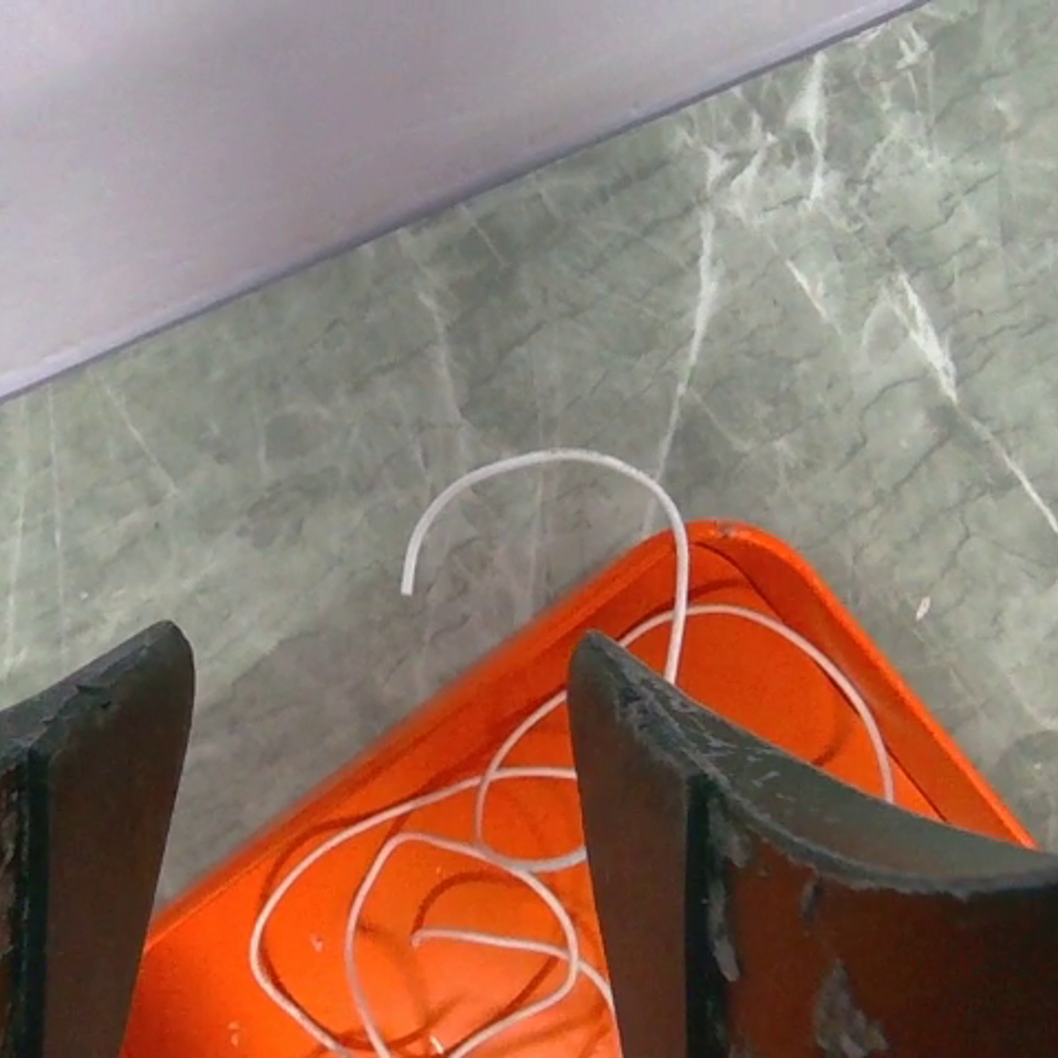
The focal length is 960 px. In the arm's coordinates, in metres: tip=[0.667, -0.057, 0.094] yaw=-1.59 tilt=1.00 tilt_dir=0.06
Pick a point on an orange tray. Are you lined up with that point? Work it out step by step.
Orange tray: at (448, 986)
Where the gripper would land if lowered vertically: (431, 644)
Gap right in the image ≈ 0.004 m
Gap up in the image ≈ -0.078 m
Image right, in the arm's axes = (cos(yaw), sin(yaw)) = (cos(-1.59), sin(-1.59)) = (-0.019, -1.000)
Image up, in the arm's axes = (-sin(yaw), cos(yaw)) = (1.000, -0.019)
Move = gap right × image right + gap up × image up = 0.004 × (-0.019, -1.000) + (-0.078) × (1.000, -0.019) = (-0.078, -0.003) m
Target = tip + move = (0.667, -0.057) + (-0.078, -0.003) = (0.589, -0.060) m
Length of the move = √((-0.078)² + (-0.003)²) = 0.078 m
Lined up (within 0.02 m)? 0.078 ≥ 0.02, so no
